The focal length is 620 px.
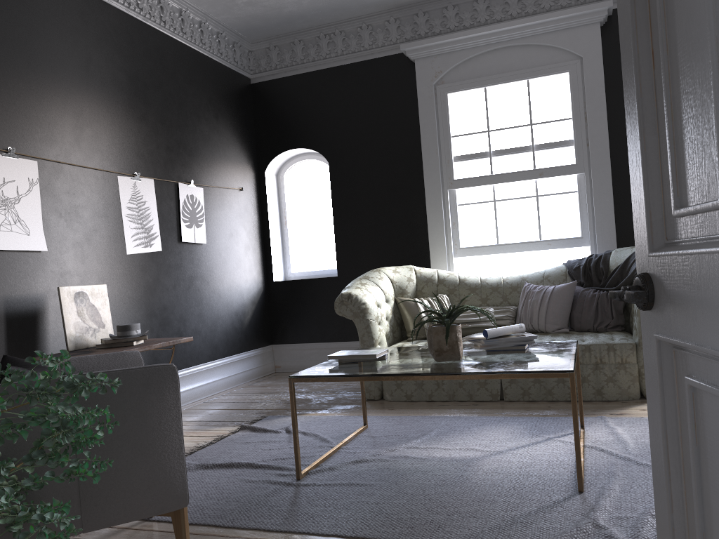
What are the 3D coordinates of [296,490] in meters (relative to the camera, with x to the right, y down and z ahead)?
(-0.32, 1.06, 3.16)

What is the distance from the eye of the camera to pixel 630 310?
5136 millimetres

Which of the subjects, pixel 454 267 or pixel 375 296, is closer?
pixel 375 296

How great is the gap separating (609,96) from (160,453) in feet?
18.2

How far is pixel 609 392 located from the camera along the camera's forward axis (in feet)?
15.1

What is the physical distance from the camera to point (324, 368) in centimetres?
348

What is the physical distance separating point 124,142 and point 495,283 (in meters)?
3.56

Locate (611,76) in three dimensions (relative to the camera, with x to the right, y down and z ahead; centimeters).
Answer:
(247, -201, 608)

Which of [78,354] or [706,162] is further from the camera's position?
[78,354]

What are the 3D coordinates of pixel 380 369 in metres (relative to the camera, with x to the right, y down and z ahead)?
(0.11, 0.46, 3.29)

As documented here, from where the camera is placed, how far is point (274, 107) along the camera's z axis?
735 cm

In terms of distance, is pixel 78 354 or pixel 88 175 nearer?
pixel 78 354

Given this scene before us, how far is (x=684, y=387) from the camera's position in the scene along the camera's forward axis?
3.89 feet

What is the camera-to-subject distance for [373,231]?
6.99m

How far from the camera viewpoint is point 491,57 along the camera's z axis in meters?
6.38

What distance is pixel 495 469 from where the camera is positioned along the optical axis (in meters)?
3.25

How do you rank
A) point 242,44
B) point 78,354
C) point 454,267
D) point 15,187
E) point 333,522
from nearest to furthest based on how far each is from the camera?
point 333,522 → point 78,354 → point 15,187 → point 454,267 → point 242,44

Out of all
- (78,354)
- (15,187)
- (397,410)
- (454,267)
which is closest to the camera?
(78,354)

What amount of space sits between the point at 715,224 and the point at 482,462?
2599 mm

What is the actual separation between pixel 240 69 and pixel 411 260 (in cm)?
297

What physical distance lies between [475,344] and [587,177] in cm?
315

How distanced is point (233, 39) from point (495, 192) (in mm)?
3378

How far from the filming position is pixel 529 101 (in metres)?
6.27
